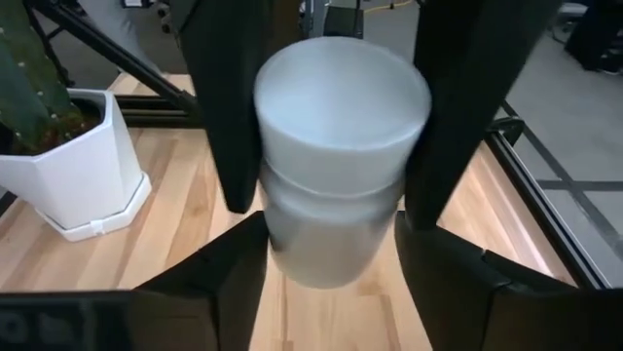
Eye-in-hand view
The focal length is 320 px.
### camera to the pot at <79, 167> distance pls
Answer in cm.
32.7 centimeters

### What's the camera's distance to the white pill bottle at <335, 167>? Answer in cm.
5.8 centimeters

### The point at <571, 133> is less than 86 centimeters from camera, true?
no

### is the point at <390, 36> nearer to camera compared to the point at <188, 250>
no

